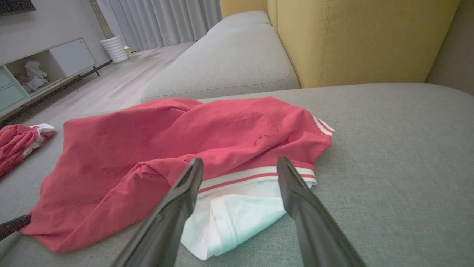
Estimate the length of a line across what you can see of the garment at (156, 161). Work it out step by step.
True size ≈ 32.4 cm
Opposite edges: (40, 194), (314, 117)
Apparent size = sqrt((314 - 40)^2 + (194 - 117)^2) = 285 px
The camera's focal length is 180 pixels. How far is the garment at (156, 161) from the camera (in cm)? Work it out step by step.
Distance = focal length * true size / apparent size = 180 * 32.4 / 285 = 20.5 cm
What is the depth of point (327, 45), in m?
0.44
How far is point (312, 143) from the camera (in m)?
0.20
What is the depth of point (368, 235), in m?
0.15
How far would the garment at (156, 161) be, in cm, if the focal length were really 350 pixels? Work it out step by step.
Distance = focal length * true size / apparent size = 350 * 32.4 / 285 = 39.8 cm
